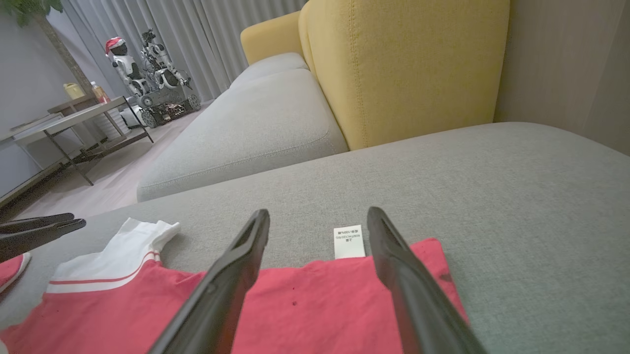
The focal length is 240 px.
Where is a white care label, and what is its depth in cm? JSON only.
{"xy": [348, 235], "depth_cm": 22.8}
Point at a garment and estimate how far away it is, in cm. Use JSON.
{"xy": [318, 308], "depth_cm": 17.6}
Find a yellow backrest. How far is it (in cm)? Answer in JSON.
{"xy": [403, 55], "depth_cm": 41.8}
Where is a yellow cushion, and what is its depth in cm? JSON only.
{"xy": [269, 38], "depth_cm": 239.8}
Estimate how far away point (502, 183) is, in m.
0.248
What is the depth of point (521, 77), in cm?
43.7
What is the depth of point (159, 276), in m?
0.227
